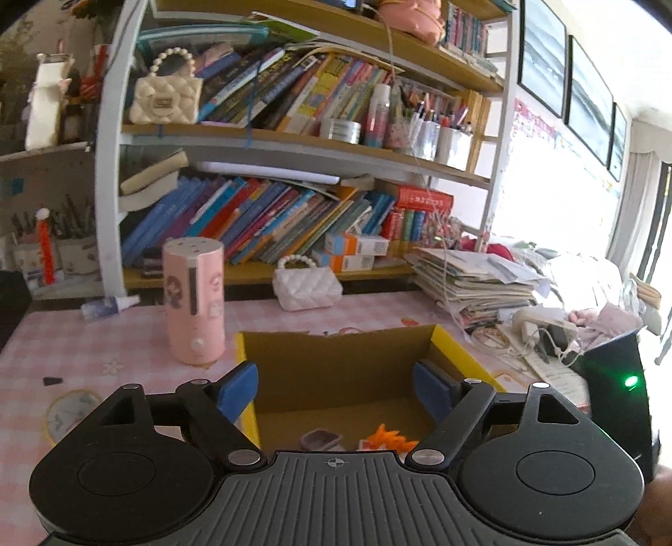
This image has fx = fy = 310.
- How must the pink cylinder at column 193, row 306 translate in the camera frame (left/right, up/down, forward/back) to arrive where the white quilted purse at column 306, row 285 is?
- right by 121 mm, up by 29 mm and forward by 235 mm
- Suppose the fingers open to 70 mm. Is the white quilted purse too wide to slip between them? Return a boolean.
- true
